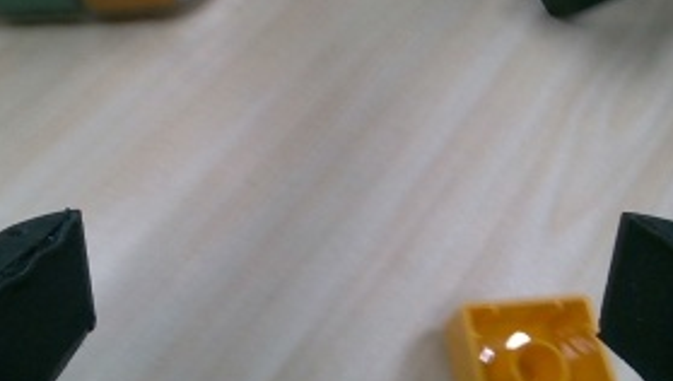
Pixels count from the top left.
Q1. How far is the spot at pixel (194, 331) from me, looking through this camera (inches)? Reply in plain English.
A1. The depth is 5.6 inches.

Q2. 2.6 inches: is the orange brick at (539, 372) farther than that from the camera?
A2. yes

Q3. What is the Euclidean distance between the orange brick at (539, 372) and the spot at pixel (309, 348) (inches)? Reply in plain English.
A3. Close to 2.3 inches.

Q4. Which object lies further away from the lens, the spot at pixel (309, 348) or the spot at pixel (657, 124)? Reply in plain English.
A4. The spot at pixel (657, 124) is more distant.

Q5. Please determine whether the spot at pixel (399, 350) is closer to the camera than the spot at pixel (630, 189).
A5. yes

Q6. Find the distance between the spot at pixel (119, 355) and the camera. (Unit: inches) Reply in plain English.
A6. 5.4 inches from the camera.

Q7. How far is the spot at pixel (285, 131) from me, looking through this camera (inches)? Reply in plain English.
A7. 7.0 inches from the camera.

